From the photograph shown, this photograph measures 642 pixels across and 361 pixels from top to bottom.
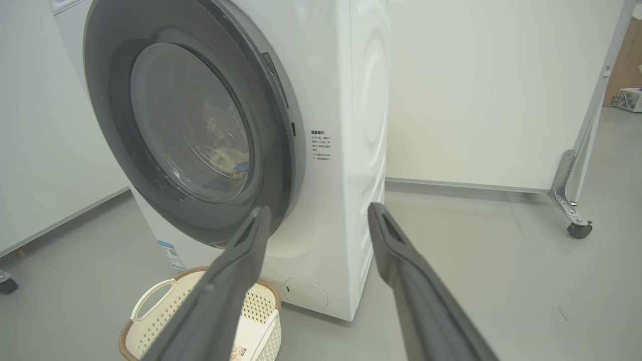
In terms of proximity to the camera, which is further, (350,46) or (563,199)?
(563,199)

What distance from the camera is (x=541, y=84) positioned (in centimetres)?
74.4

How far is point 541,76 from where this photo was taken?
73.4cm

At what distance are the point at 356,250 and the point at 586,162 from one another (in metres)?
0.93

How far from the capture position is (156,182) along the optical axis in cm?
54.7

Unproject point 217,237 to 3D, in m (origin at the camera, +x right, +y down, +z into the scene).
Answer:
(-0.206, 0.116, 0.505)

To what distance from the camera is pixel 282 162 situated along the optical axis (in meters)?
0.35

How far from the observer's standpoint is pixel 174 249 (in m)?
0.70

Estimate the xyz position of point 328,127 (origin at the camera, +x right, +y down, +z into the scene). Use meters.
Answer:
(0.012, -0.073, 0.346)

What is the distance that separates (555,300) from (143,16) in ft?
3.27

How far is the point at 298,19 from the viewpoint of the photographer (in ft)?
0.97

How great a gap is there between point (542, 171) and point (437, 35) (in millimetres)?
607

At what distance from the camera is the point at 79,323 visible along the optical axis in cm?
64.3

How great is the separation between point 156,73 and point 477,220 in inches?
39.39

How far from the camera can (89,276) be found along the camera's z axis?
0.80m

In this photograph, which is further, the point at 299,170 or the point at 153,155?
the point at 153,155

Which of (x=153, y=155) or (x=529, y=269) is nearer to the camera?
(x=153, y=155)
